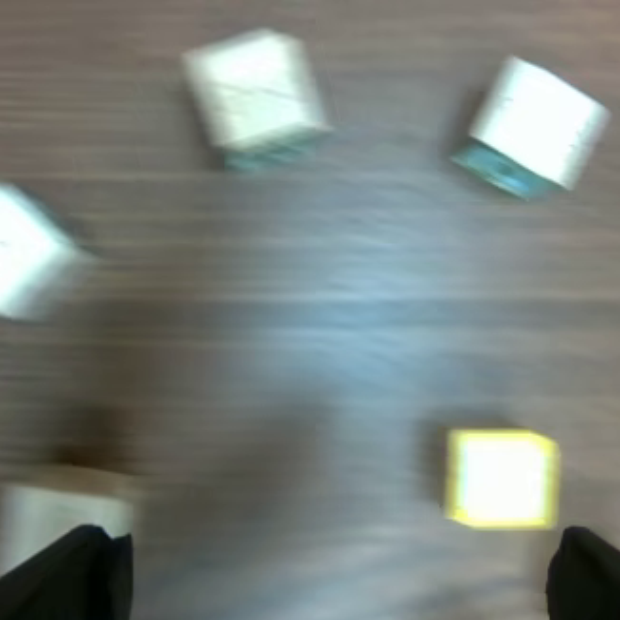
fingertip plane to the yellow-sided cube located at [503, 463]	0.093 m.
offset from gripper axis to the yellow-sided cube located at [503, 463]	0.061 m right and 0.052 m down.
